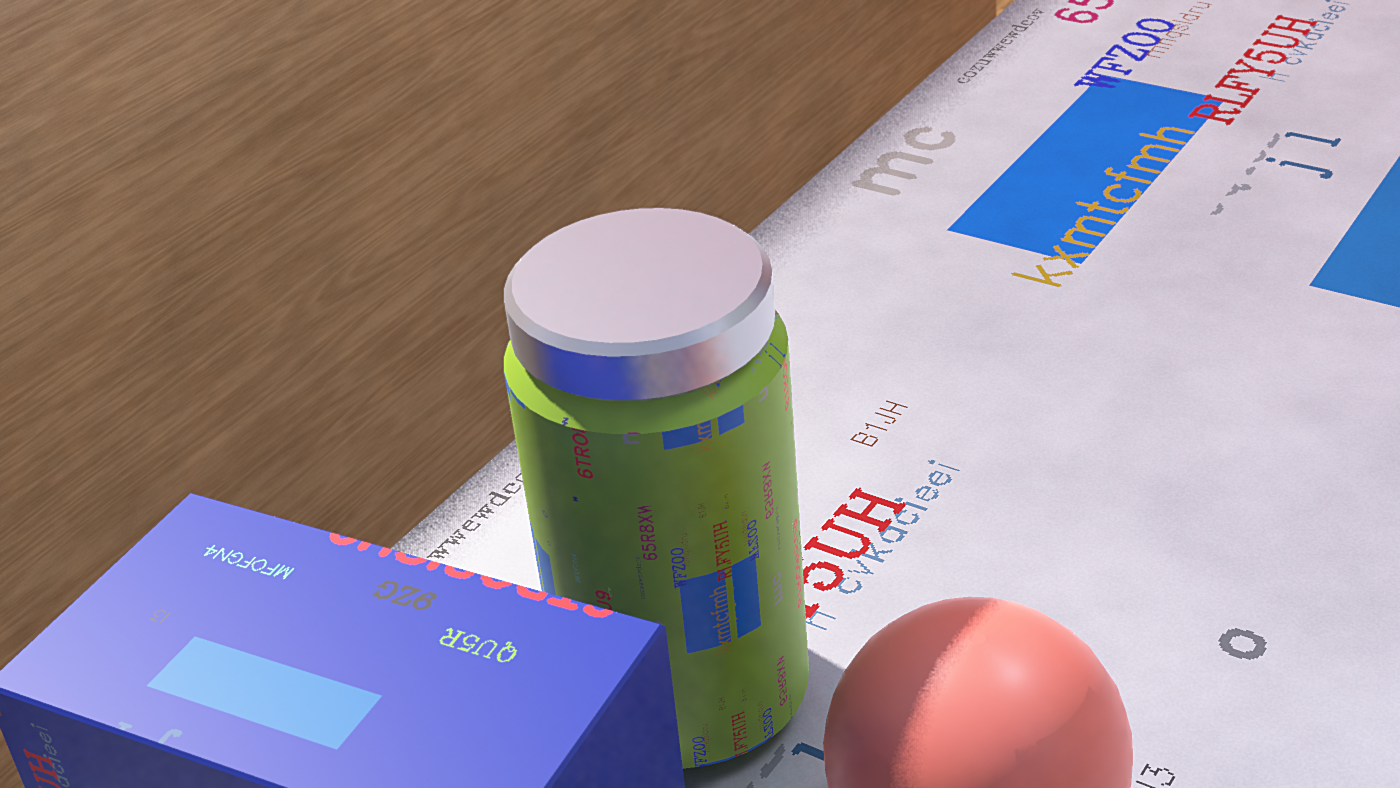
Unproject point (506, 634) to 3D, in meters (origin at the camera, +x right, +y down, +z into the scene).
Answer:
(-0.039, 0.048, 0.380)

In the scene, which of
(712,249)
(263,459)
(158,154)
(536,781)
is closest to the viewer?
(536,781)

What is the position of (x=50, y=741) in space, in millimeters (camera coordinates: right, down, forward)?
(-131, 70, 381)

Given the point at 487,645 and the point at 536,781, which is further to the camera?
the point at 487,645

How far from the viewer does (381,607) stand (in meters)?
0.390

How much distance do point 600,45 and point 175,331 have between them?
0.953 ft

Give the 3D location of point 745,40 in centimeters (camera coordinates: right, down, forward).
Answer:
(2.6, -19.9, 106.3)

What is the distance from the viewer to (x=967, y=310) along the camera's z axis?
0.613 metres

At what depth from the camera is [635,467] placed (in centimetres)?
40.0

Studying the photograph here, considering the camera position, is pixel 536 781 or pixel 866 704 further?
pixel 866 704

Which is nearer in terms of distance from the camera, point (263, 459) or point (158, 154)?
point (158, 154)

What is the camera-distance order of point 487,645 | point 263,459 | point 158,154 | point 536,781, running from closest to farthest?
point 536,781 → point 487,645 → point 158,154 → point 263,459

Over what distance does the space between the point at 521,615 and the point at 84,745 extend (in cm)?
9.0

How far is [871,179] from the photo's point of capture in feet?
2.256

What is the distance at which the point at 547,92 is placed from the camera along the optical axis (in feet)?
3.019

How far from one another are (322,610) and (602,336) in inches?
3.19

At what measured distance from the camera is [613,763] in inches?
14.58

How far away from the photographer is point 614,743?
36.9cm

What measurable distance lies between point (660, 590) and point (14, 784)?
435mm

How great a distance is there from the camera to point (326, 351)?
835 mm

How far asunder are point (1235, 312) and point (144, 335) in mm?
413

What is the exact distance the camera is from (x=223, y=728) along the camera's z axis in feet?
1.197

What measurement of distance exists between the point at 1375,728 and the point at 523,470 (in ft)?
0.699
